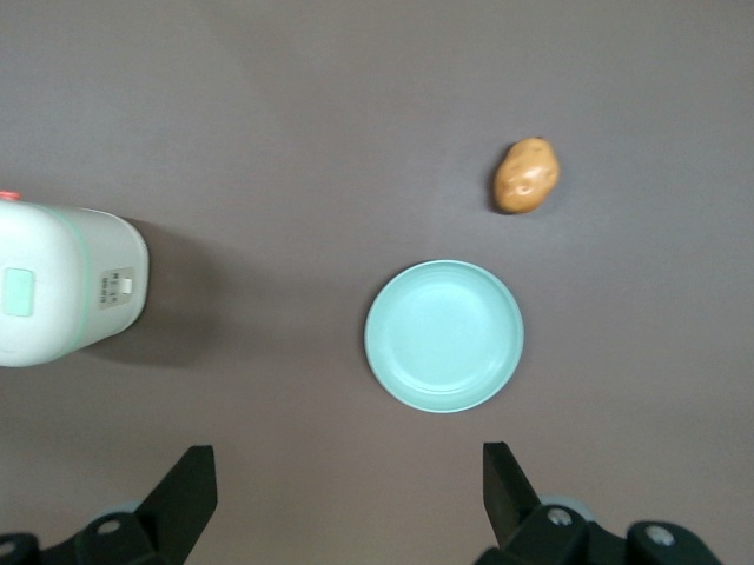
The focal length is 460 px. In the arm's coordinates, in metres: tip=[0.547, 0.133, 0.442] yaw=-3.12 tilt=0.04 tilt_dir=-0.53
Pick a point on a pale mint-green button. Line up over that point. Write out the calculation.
Pale mint-green button: pixel (19, 279)
Spot straight below the gripper: (386, 289)
Offset right in the image ≈ -0.336 m
Offset up in the image ≈ 0.034 m
Image right, in the arm's axes = (cos(yaw), sin(yaw)) = (cos(-3.12), sin(-3.12)) = (-1.000, -0.022)
Image up, in the arm's axes = (-sin(yaw), cos(yaw)) = (0.022, -1.000)
Move = offset right × image right + offset up × image up = -0.336 × (-1.000, -0.022) + 0.034 × (0.022, -1.000) = (0.337, -0.027) m
New position = tip + move = (0.547, 0.133) + (0.337, -0.027) = (0.884, 0.106) m
Distance to move = √(0.337² + (-0.027)²) = 0.338 m
Lined up already (within 0.02 m)? 0.338 ≥ 0.02, so no
